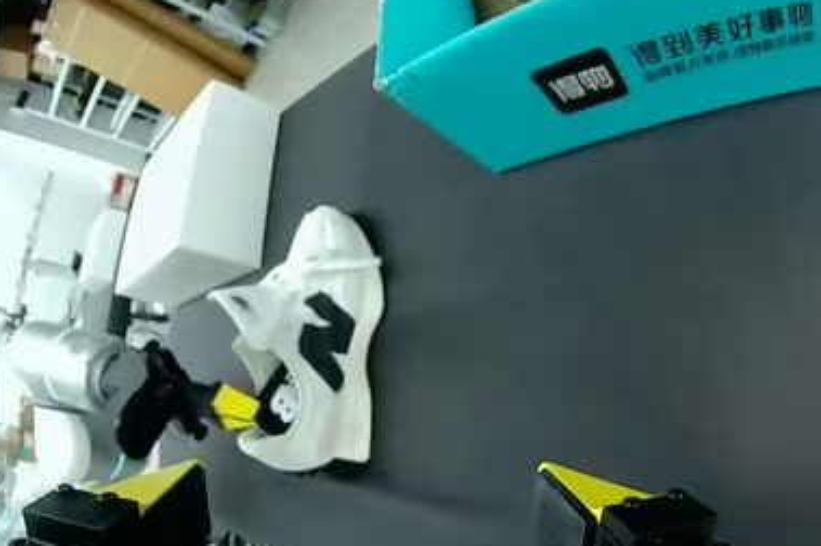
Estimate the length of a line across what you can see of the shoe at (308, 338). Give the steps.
True span ~ 14.5 cm
Edge pixels: (234, 350), (373, 329)
Span in the image = sqrt((373 - 234)**2 + (350 - 329)**2) = 141 px
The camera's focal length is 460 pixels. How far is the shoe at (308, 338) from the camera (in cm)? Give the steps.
Depth = focal length * true span / span in the image = 460 * 14.5 / 141 = 47.3 cm
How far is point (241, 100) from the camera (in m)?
0.69
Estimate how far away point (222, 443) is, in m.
0.68
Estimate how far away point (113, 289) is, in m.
1.58
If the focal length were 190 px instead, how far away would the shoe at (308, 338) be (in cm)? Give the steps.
Depth = focal length * true span / span in the image = 190 * 14.5 / 141 = 19.5 cm
